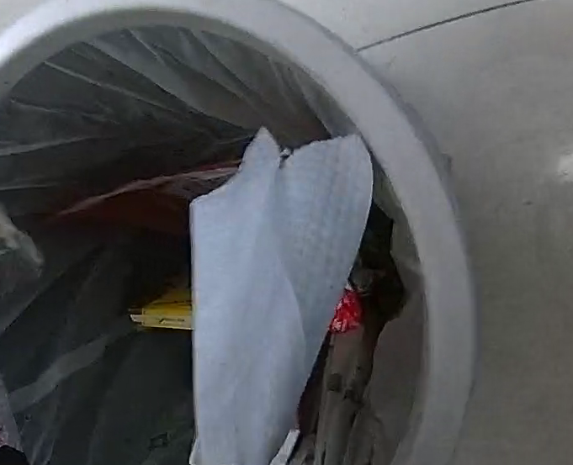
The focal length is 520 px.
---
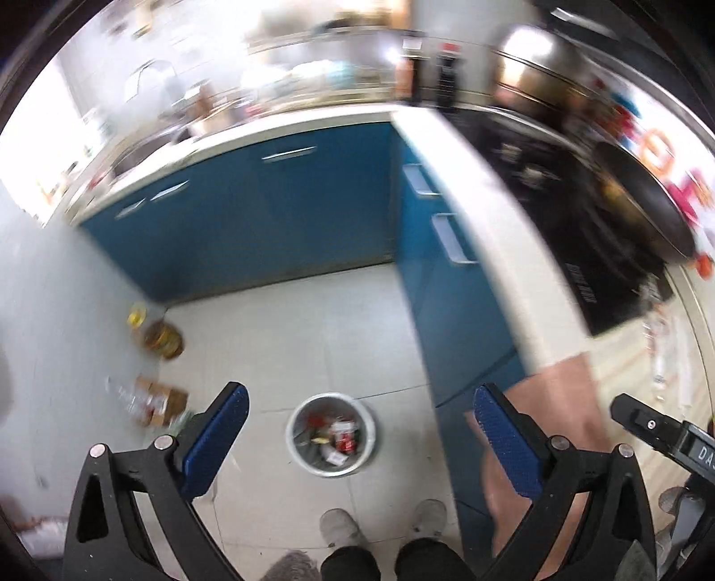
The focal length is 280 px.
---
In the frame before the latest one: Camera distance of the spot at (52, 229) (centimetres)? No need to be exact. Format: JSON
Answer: {"answer_cm": 26}
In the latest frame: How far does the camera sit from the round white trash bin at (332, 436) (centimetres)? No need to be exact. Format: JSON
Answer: {"answer_cm": 83}
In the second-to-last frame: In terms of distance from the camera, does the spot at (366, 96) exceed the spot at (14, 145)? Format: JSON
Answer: {"answer": false}
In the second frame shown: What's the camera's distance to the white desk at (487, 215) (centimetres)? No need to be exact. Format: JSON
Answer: {"answer_cm": 40}
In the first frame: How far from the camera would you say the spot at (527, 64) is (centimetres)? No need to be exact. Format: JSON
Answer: {"answer_cm": 26}
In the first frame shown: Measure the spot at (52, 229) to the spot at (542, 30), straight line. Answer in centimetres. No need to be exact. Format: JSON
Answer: {"answer_cm": 29}
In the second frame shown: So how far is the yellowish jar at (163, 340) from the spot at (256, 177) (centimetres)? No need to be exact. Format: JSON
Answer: {"answer_cm": 83}
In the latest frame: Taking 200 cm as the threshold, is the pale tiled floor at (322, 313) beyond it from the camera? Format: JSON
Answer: {"answer": false}
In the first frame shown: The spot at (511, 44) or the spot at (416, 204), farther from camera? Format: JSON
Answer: {"answer": "spot at (511, 44)"}
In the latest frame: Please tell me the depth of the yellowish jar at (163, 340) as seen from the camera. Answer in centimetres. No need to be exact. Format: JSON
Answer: {"answer_cm": 99}
